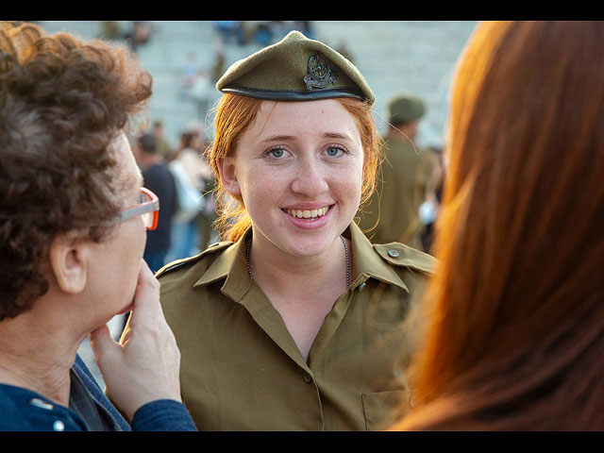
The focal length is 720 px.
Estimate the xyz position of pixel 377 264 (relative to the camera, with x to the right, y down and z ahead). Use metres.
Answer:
(0.25, 0.13, 2.41)

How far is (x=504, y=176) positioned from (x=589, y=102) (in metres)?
0.17

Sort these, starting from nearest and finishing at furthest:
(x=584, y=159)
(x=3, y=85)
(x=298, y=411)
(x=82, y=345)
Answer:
(x=584, y=159), (x=3, y=85), (x=298, y=411), (x=82, y=345)

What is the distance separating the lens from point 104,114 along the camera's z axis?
1561 millimetres

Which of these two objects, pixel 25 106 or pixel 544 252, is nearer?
pixel 544 252

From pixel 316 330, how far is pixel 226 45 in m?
20.7

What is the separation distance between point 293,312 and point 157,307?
63 cm

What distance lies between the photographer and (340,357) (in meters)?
2.22

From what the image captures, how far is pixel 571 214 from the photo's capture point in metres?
1.13

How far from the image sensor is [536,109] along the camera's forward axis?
1133mm

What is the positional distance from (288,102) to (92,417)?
3.54 feet

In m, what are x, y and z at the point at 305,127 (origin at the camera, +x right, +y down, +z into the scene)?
(0.01, -0.30, 2.21)

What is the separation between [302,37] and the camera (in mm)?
2350

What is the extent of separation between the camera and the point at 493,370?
1194mm

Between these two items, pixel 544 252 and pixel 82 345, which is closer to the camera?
pixel 544 252

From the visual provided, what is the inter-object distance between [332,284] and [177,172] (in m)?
7.15

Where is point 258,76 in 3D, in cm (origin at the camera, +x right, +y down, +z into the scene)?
(-14, -48, 230)

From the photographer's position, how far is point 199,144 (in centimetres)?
1145

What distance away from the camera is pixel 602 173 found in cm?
111

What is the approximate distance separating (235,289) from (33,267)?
0.89m

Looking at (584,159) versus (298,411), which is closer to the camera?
(584,159)

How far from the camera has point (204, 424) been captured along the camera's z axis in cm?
213

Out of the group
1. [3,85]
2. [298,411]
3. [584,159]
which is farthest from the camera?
[298,411]
